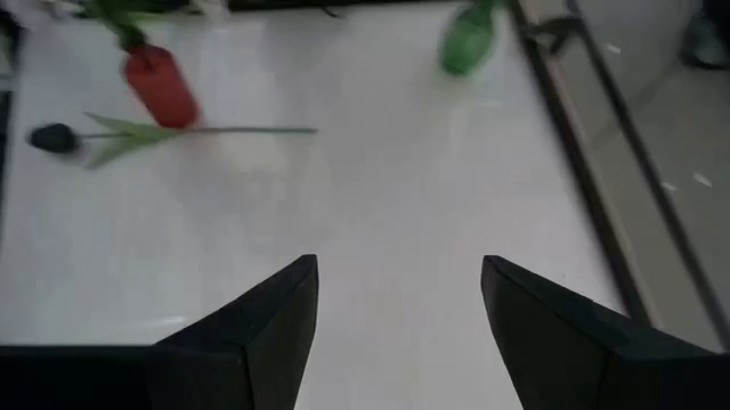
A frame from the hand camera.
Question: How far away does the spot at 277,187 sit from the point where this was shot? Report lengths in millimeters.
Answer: 472 mm

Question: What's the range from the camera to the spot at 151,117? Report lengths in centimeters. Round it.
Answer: 49 cm

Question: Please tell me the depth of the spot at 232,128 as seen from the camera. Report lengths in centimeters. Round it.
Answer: 49 cm

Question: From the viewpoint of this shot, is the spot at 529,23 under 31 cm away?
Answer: no

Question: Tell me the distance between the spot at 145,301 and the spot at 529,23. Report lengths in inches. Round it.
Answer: 26 in

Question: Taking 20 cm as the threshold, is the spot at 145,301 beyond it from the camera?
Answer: yes

